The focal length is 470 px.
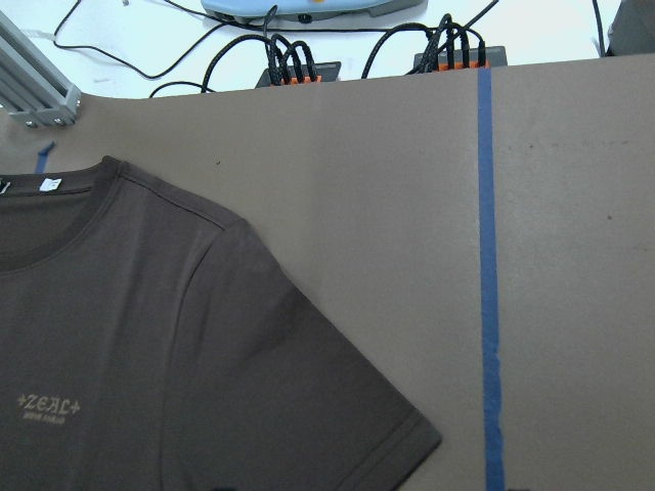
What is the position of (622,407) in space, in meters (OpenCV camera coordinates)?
(0.163, 0.091, 0.262)

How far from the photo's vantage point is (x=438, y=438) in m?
0.275

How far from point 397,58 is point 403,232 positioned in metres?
0.266

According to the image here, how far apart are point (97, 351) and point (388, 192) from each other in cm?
24.5

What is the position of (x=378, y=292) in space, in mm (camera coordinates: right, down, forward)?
(34, 33, 322)

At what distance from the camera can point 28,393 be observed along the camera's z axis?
348 millimetres

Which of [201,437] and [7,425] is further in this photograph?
[7,425]

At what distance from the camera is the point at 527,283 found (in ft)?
0.990

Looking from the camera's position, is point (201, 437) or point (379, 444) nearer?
point (379, 444)

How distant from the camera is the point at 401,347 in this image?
30.3 cm

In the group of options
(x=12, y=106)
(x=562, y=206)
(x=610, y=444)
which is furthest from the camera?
(x=12, y=106)

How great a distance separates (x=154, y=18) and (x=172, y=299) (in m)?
0.503

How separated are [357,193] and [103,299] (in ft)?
0.698

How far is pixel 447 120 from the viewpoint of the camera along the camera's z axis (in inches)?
14.45

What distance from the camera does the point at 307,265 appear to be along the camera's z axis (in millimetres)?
342

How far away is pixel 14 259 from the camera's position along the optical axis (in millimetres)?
404

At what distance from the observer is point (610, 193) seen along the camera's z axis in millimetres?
314

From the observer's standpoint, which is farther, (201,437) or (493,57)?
(493,57)

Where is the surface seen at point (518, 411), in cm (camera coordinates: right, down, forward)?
(10.9, 9.7, 27.2)

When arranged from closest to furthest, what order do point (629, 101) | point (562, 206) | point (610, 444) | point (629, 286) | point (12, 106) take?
point (610, 444)
point (629, 286)
point (562, 206)
point (629, 101)
point (12, 106)

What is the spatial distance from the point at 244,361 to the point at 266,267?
69mm

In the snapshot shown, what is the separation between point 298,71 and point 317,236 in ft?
0.778

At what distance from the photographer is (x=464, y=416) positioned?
277 mm
